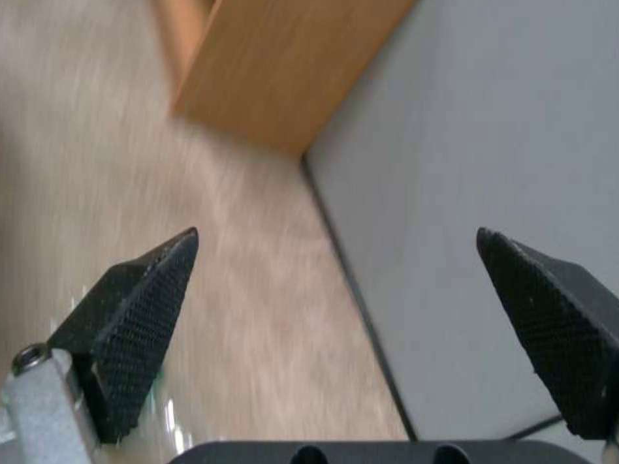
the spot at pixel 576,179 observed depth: 42 cm.
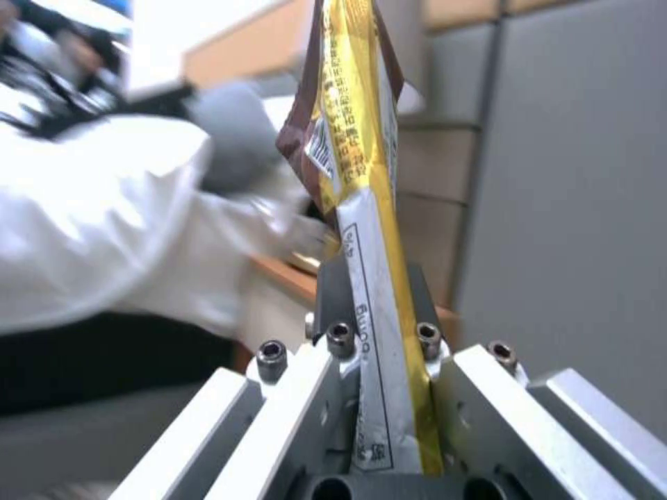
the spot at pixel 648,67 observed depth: 49 cm.
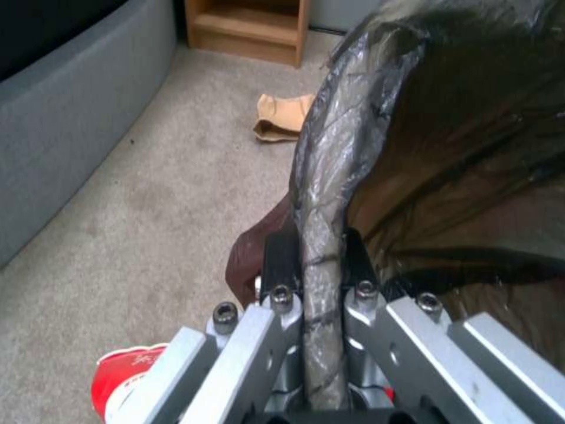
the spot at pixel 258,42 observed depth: 101 cm.
